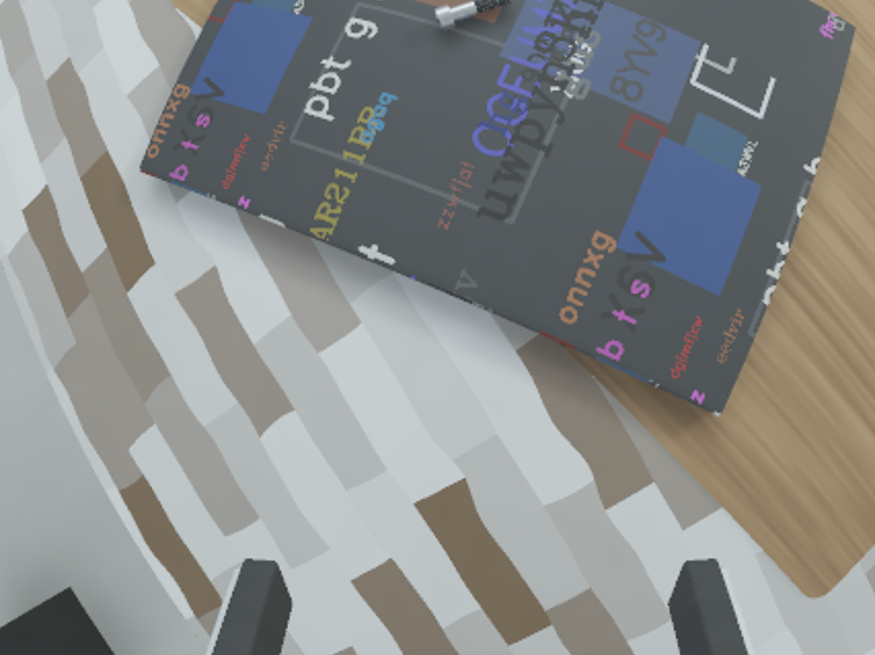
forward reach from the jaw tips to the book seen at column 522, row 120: 0.11 meters
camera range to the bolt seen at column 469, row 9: 0.15 meters
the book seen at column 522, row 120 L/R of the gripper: right
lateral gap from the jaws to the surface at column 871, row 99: right by 0.14 meters
